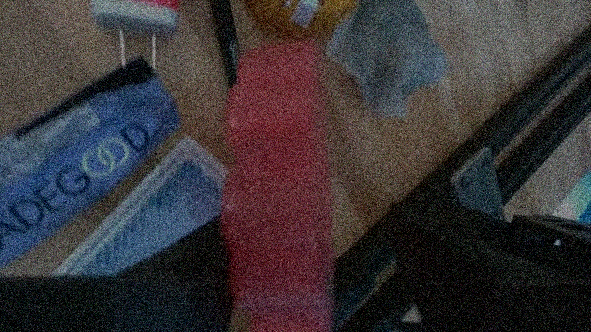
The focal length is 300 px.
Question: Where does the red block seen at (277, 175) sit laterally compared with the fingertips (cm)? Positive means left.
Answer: 1.4

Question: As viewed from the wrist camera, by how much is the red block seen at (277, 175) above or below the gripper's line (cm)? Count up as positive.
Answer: 3.0

